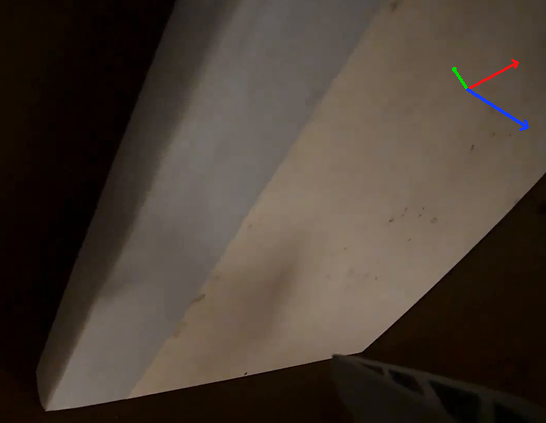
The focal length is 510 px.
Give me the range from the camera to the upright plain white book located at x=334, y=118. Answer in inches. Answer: 5.4 inches
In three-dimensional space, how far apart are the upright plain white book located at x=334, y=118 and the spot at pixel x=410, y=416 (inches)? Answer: 3.0 inches
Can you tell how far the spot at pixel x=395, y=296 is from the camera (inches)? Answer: 10.5 inches
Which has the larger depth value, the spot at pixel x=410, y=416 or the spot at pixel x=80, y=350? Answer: the spot at pixel x=80, y=350
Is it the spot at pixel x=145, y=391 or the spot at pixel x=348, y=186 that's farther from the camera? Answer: the spot at pixel x=145, y=391
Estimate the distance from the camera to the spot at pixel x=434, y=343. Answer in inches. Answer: 11.2 inches
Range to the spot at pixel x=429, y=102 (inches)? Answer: 6.0 inches
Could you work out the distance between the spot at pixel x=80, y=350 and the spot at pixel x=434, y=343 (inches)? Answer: 7.8 inches
